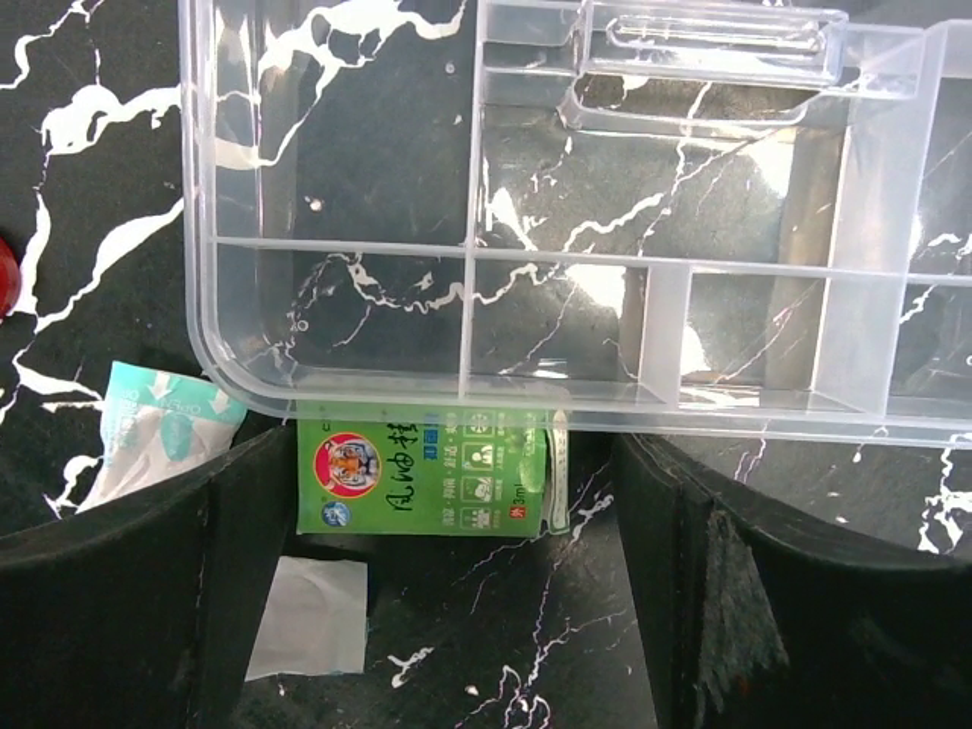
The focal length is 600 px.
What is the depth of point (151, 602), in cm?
8.1
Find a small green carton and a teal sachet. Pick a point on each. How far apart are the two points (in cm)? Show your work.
Small green carton: at (418, 473), depth ≈ 13.4 cm
Teal sachet: at (151, 441), depth ≈ 14.3 cm
Gap across the image ≈ 6.6 cm
Depth gap = 14.3 - 13.4 = 0.9 cm
Straight-line distance = √(gap across the image² + depth gap²) = √(6.6² + 0.9²) = 6.7 cm
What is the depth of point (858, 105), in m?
0.141
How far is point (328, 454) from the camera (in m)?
0.133
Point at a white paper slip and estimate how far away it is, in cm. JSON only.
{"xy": [309, 615], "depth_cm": 14.1}
